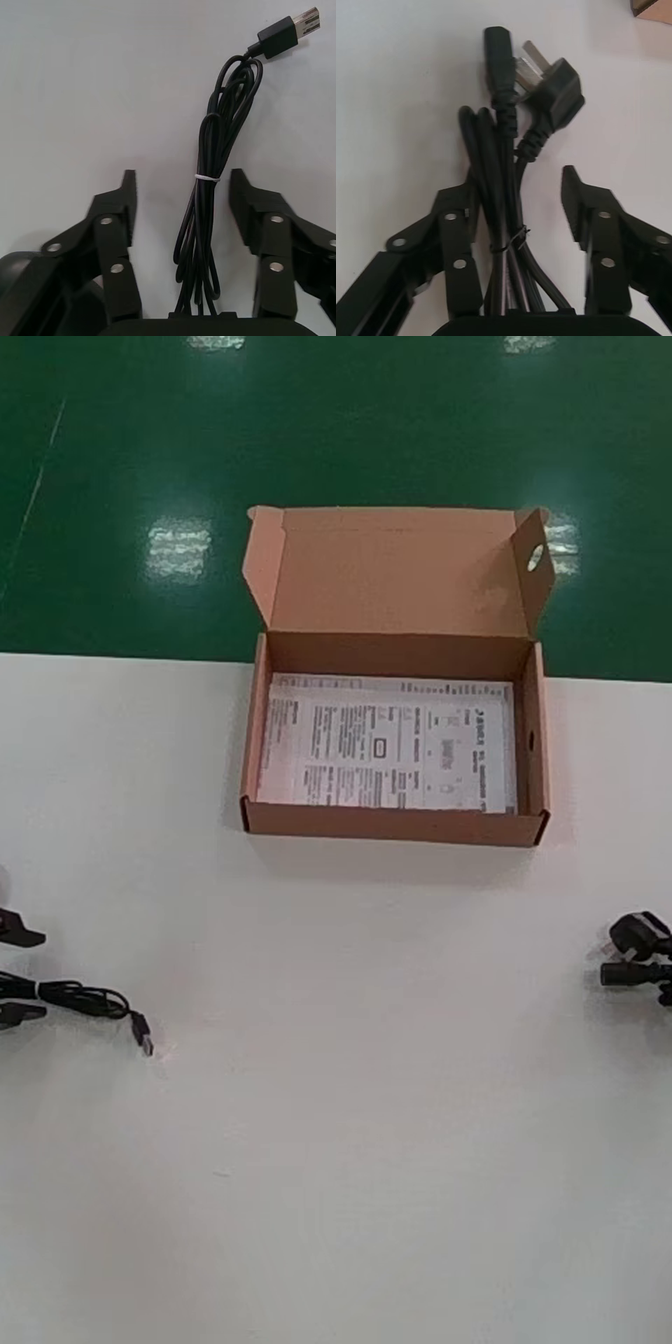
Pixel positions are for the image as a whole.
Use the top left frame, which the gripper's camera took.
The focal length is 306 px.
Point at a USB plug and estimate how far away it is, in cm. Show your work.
Position in the image: (288, 32)
Edges: (280, 20), (293, 46)
Span in pixels = sqrt((293 - 280)^2 + (46 - 20)^2) = 29 px
Real span ≈ 1.6 cm
Depth = focal length * real span / span in pixels = 306 * 1.6 / 29 = 16.9 cm
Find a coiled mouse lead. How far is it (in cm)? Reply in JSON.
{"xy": [215, 154], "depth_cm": 16.2}
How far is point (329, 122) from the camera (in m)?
0.17
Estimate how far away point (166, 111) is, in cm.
19.0
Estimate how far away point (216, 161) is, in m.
0.16
